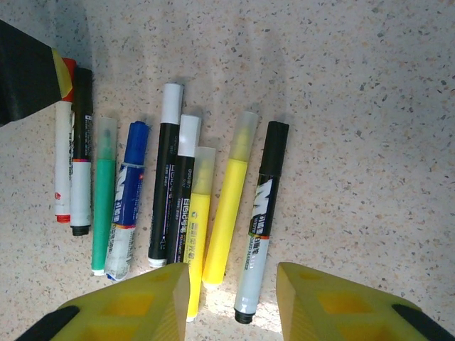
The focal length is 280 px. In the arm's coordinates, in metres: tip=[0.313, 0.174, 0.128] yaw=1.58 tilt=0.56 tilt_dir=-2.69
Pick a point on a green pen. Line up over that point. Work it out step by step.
Green pen: at (106, 150)
Where the gripper would land: (271, 229)
Offset right in the picture ≈ -0.136 m
Offset up in the picture ≈ 0.061 m
Picture right, in the arm's axes = (cos(yaw), sin(yaw)) = (cos(1.58), sin(1.58)) = (-0.009, 1.000)
Picture up, in the arm's axes = (-sin(yaw), cos(yaw)) = (-1.000, -0.009)
Move = offset right × picture right + offset up × picture up = -0.136 × (-0.009, 1.000) + 0.061 × (-1.000, -0.009) = (-0.060, -0.137) m
New position = tip + move = (0.313, 0.174) + (-0.060, -0.137) = (0.253, 0.037) m
Length of the move = √((-0.060)² + (-0.137)²) = 0.150 m
Lined up already (within 0.02 m)? 0.150 ≥ 0.02, so no
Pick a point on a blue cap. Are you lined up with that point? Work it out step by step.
Blue cap: at (138, 135)
Where the gripper would land: (271, 229)
Offset right in the picture ≈ -0.103 m
Offset up in the picture ≈ 0.072 m
Picture right, in the arm's axes = (cos(yaw), sin(yaw)) = (cos(1.58), sin(1.58)) = (-0.009, 1.000)
Picture up, in the arm's axes = (-sin(yaw), cos(yaw)) = (-1.000, -0.009)
Move = offset right × picture right + offset up × picture up = -0.103 × (-0.009, 1.000) + 0.072 × (-1.000, -0.009) = (-0.071, -0.104) m
New position = tip + move = (0.313, 0.174) + (-0.071, -0.104) = (0.242, 0.070) m
Length of the move = √((-0.071)² + (-0.104)²) = 0.126 m
Lined up (within 0.02 m)? 0.126 ≥ 0.02, so no
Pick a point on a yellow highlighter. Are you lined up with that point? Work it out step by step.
Yellow highlighter: at (247, 121)
Where the gripper would land: (271, 229)
Offset right in the picture ≈ -0.015 m
Offset up in the picture ≈ 0.077 m
Picture right, in the arm's axes = (cos(yaw), sin(yaw)) = (cos(1.58), sin(1.58)) = (-0.009, 1.000)
Picture up, in the arm's axes = (-sin(yaw), cos(yaw)) = (-1.000, -0.009)
Move = offset right × picture right + offset up × picture up = -0.015 × (-0.009, 1.000) + 0.077 × (-1.000, -0.009) = (-0.077, -0.016) m
New position = tip + move = (0.313, 0.174) + (-0.077, -0.016) = (0.236, 0.158) m
Length of the move = √((-0.077)² + (-0.016)²) = 0.079 m
Lined up (within 0.02 m)? 0.079 ≥ 0.02, so no
